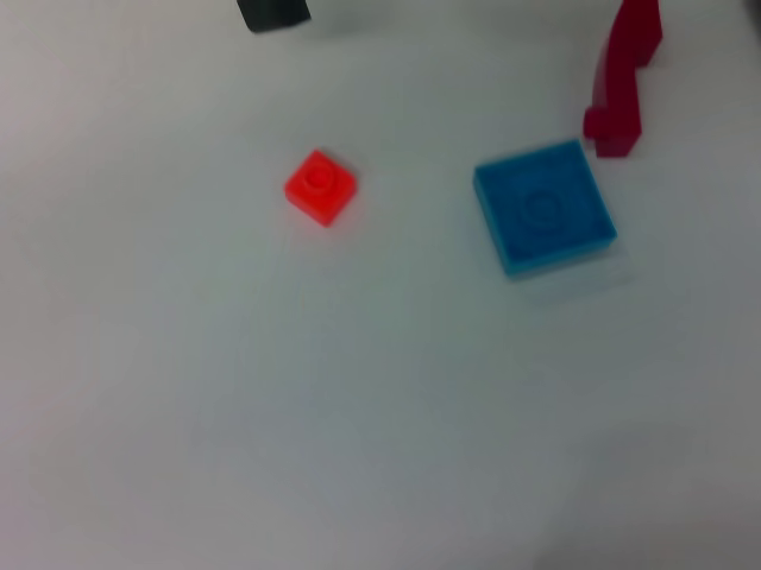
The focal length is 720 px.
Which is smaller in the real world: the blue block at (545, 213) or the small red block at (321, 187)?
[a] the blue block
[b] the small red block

b

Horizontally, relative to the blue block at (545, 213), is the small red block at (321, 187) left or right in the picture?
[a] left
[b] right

a

